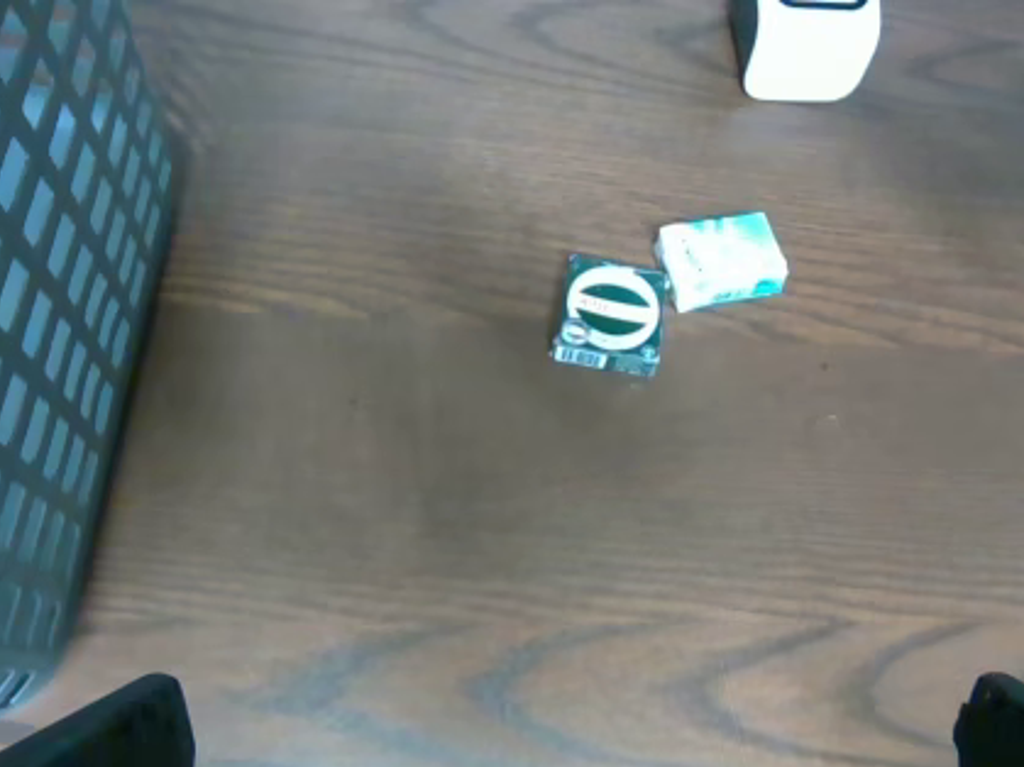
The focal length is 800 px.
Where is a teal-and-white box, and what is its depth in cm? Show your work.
Position in the image: (722, 257)
Opposite edges: (667, 270), (780, 250)
Apparent size = sqrt((780 - 667)^2 + (270 - 250)^2) = 115 px
Actual size ≈ 7.4 cm
Depth = focal length * actual size / apparent size = 800 * 7.4 / 115 = 51.5 cm
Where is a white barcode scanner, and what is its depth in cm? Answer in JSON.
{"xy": [802, 37], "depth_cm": 53.7}
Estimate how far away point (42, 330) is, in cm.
32.0
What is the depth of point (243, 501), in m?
0.434
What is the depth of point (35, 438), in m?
0.325
